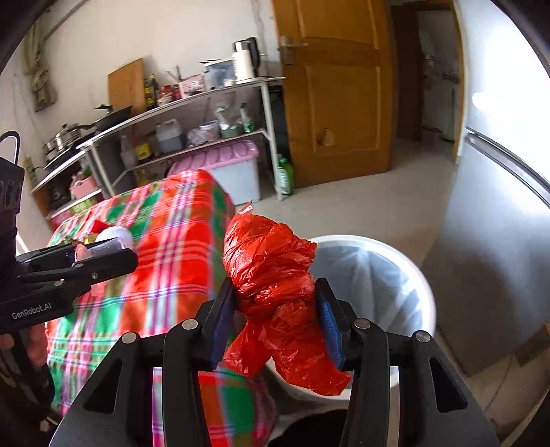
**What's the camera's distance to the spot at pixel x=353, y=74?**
94.3 centimeters

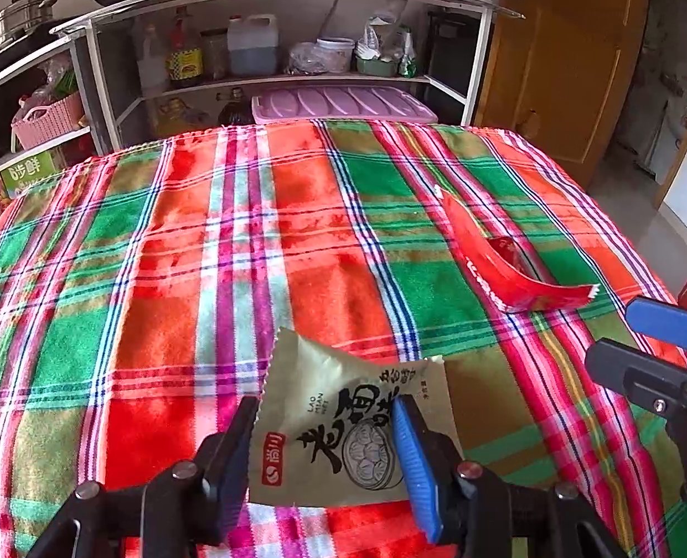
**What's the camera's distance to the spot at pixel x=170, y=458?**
9.9 centimeters

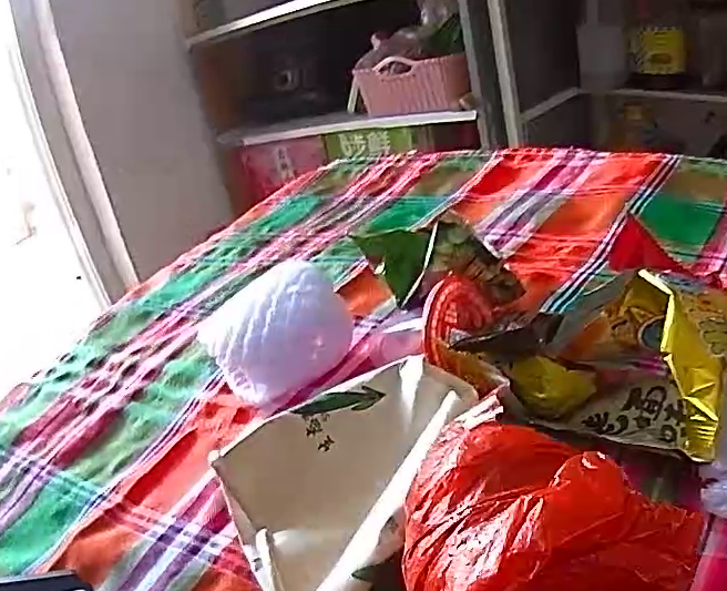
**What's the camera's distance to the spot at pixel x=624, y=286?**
20.4 centimeters

